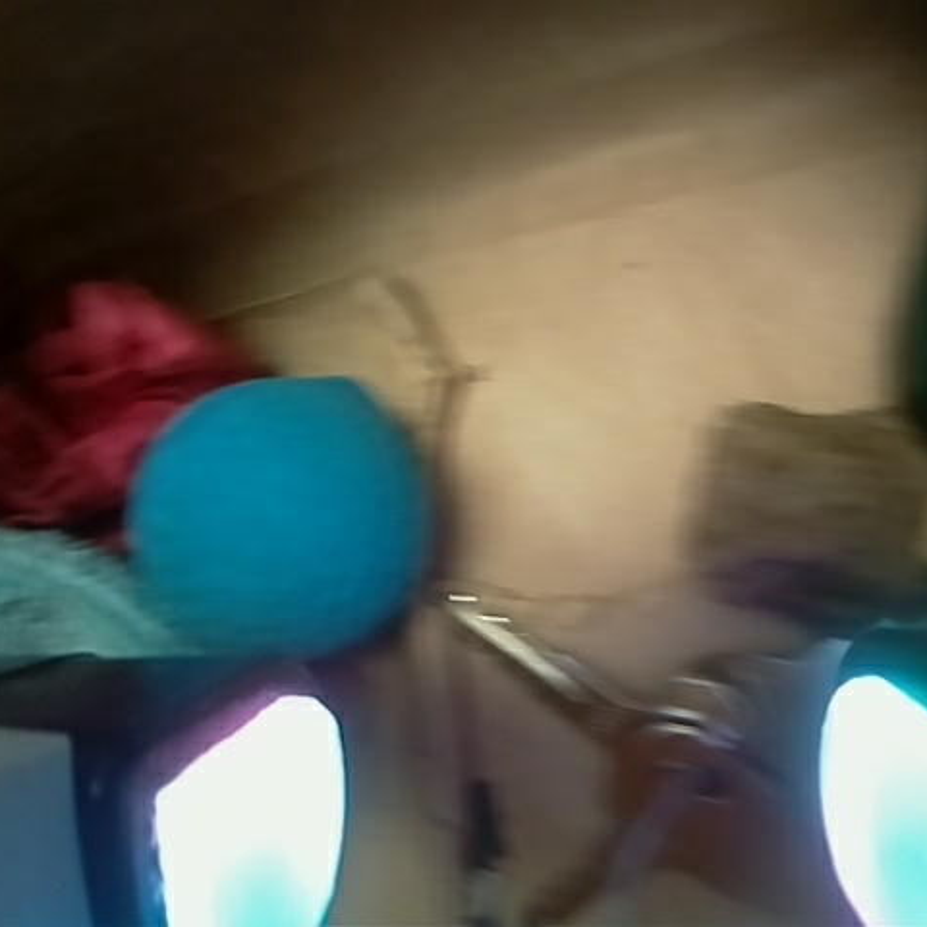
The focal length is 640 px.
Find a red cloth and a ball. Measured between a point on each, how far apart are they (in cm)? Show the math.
Red cloth: pixel (55, 443), depth ≈ 9.2 cm
Ball: pixel (277, 520), depth ≈ 7.9 cm
Gap in the image plane ≈ 4.2 cm
Depth gap = 9.2 − 7.9 = 1.3 cm
Distance = √(gap in the image plane² + depth gap²) = √(4.2² + 1.3²) = 4.4 cm
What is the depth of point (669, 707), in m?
0.10
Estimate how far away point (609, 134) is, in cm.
10.1
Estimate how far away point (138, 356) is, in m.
0.09
